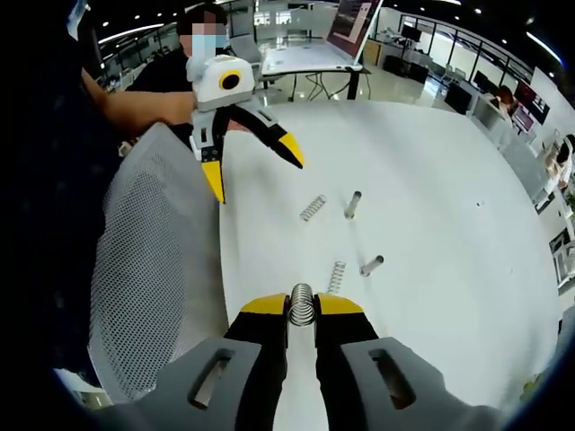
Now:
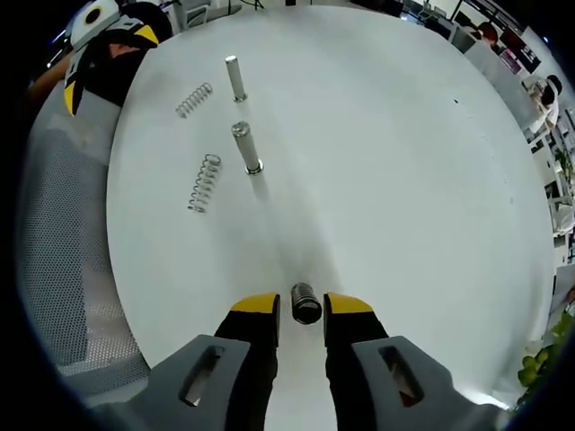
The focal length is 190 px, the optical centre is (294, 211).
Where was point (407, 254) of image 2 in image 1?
[436, 317]
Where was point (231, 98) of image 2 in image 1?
[340, 210]
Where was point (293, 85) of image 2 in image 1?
[379, 206]
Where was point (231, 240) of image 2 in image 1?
hidden
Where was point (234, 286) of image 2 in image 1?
hidden
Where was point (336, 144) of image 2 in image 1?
[405, 255]
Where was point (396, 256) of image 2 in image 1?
[431, 318]
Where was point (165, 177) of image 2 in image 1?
[297, 265]
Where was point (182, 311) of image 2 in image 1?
[307, 356]
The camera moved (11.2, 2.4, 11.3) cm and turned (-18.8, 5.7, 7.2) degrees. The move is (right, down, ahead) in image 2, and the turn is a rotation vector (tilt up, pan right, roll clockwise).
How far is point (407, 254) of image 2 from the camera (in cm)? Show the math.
Match in image 1: (436, 317)
Lens distortion: too large to triangulate
Depth ~ 14.9 cm
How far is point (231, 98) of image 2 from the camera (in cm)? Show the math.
Match in image 1: (340, 210)
Lens distortion: too large to triangulate
Depth ~ 18.7 cm
